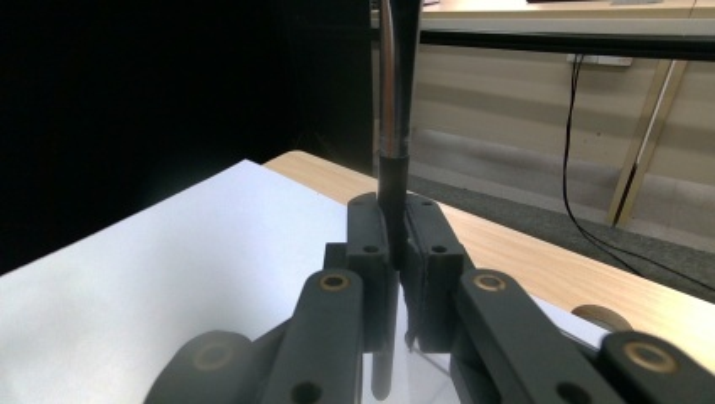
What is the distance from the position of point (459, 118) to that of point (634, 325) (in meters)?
1.307

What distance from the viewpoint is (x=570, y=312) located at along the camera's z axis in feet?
1.111

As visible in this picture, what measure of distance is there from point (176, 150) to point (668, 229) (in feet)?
5.384

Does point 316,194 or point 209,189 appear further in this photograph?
point 209,189

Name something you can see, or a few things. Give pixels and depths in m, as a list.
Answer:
- pen (388, 110): 0.082 m

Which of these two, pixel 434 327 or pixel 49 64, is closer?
pixel 434 327

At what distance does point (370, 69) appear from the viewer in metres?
1.301

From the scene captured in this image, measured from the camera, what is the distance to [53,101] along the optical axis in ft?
2.431

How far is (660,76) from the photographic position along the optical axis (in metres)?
1.047

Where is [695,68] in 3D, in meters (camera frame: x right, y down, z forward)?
(0.926, -0.363, 0.996)

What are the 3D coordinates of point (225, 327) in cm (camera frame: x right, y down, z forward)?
(-12.3, 11.9, 34.1)

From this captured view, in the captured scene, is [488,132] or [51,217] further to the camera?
[488,132]

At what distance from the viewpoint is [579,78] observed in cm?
117.0

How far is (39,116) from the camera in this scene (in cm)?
73.2

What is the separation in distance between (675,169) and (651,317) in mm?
1119

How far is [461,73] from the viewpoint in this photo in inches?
56.13

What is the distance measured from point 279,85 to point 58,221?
712 millimetres

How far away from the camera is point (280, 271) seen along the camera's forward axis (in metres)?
0.395
